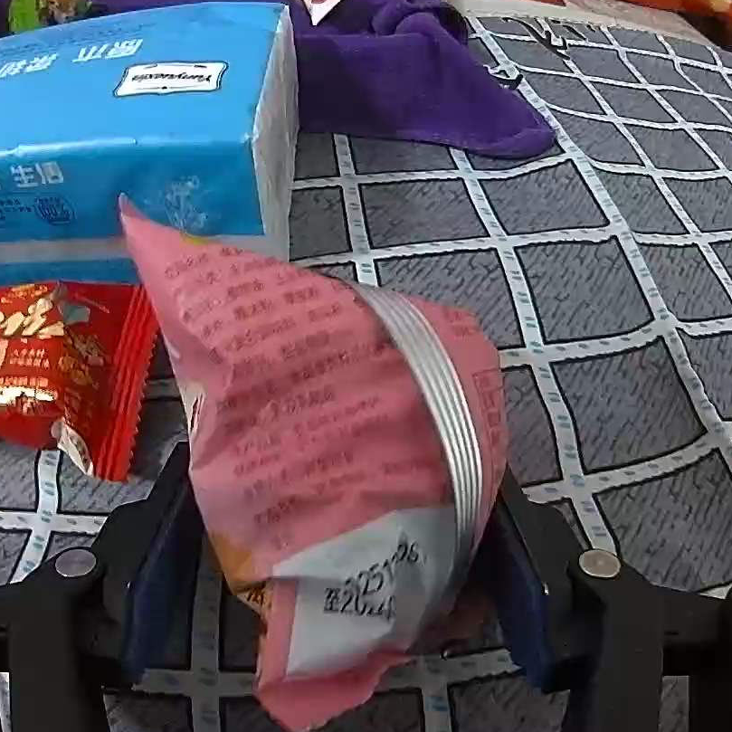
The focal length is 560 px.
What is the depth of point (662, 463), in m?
0.12
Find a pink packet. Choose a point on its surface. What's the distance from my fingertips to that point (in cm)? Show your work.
Where the fingertips would meet: pixel (339, 468), depth ~ 12.9 cm
Pink packet: pixel (324, 421), depth ~ 8.0 cm
Forward = object depth - fingertip depth = 8.0 - 12.9 = -4.9 cm
Right of the fingertips ~ -0.3 cm
Down from the fingertips ~ -2.1 cm
Total distance = sqrt(forward**2 + right**2 + down**2) = sqrt((-4.9)**2 + (-0.3)**2 + (-2.1)**2) = 5.3 cm
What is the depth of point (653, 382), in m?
0.13
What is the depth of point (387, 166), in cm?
19.5
